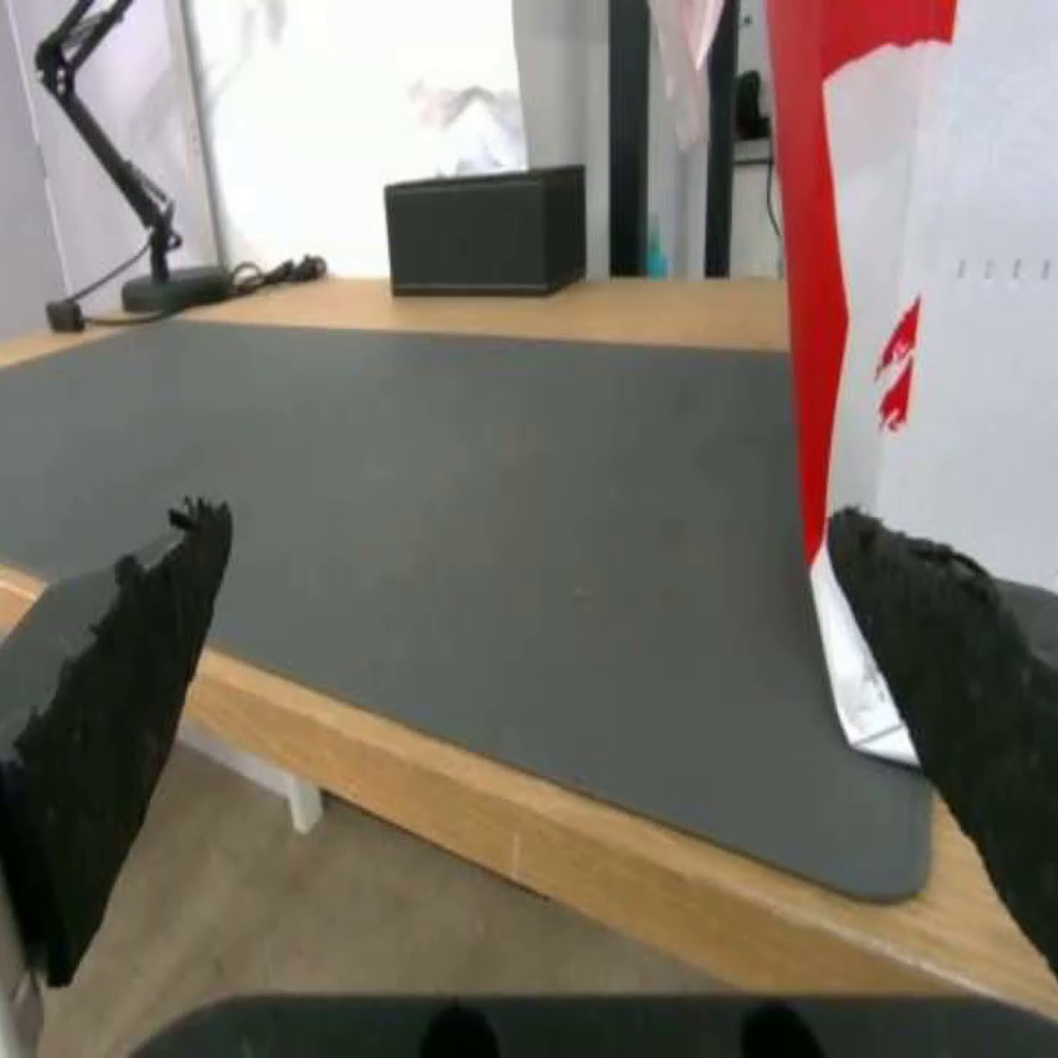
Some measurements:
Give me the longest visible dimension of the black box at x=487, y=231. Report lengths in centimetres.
around 22.5 centimetres
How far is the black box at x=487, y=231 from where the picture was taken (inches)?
Approximately 30.8 inches.
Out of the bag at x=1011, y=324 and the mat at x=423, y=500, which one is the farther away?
Probably the mat.
